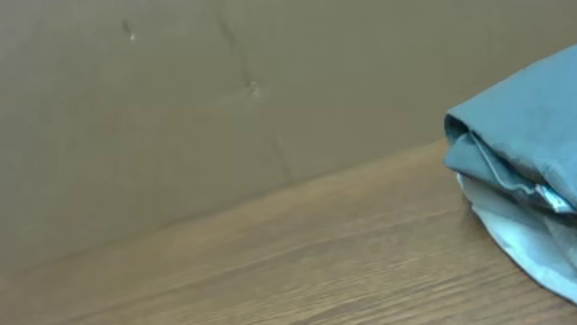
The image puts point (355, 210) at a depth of 53.5 centimeters.
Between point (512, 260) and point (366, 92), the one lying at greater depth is point (366, 92).
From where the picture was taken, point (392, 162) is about 60.0 centimeters away.
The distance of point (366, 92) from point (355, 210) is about 14.3 centimeters.
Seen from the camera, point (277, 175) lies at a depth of 64.7 centimeters.
